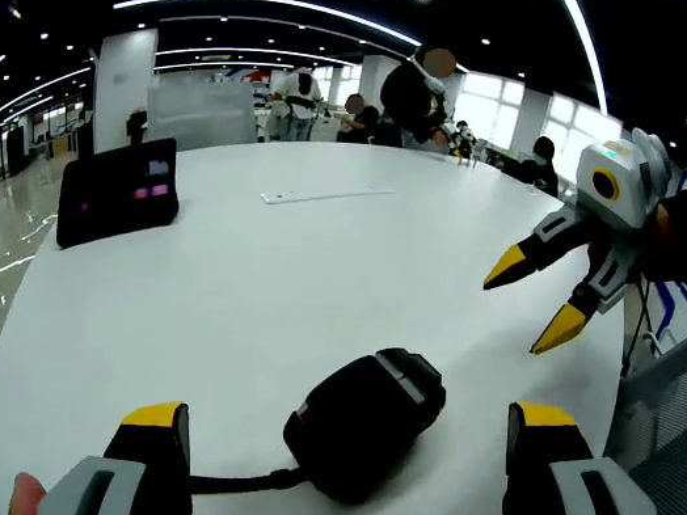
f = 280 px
Which is closer to the camera if you compare the point at (236, 160) and the tape measure at (365, 419)?
The tape measure at (365, 419).
What depth does the camera see the point at (466, 188) at?
About 0.896 m.
Find the depth of the point at (346, 206).
About 0.521 m.
depth of the point at (416, 136) relative to the point at (202, 150), how much more
About 0.599 m.
